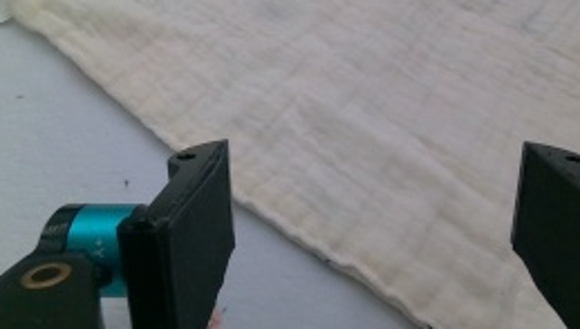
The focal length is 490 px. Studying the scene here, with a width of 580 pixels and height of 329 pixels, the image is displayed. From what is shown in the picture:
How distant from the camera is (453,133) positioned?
0.178 meters

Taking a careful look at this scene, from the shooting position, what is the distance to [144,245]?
7.1 centimetres

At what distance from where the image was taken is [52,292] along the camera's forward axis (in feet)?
0.214

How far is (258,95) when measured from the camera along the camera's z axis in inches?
7.38

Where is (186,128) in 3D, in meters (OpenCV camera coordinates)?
(-0.036, -0.013, 0.177)

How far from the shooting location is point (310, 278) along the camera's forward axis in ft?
0.476

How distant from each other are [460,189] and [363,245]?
0.041 m

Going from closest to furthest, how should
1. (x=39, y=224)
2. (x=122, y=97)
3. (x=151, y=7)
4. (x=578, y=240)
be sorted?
(x=578, y=240) → (x=39, y=224) → (x=122, y=97) → (x=151, y=7)

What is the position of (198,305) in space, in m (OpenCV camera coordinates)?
(-0.015, 0.023, 0.081)

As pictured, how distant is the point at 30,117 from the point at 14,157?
1.8 centimetres

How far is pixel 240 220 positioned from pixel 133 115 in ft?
0.195

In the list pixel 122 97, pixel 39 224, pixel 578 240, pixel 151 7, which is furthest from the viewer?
pixel 151 7

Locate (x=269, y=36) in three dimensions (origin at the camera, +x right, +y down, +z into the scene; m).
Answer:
(-0.008, -0.054, 0.207)

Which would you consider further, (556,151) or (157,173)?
(157,173)

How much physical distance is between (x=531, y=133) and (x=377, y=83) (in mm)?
62

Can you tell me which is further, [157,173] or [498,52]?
[498,52]

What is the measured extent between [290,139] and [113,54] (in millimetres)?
82

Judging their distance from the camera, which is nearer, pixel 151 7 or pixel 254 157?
pixel 254 157

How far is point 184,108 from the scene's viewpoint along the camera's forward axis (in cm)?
18.3

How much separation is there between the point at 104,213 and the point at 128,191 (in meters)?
0.082

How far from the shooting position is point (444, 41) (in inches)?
8.20

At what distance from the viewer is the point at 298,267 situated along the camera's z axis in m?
0.147

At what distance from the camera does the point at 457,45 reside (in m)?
0.207
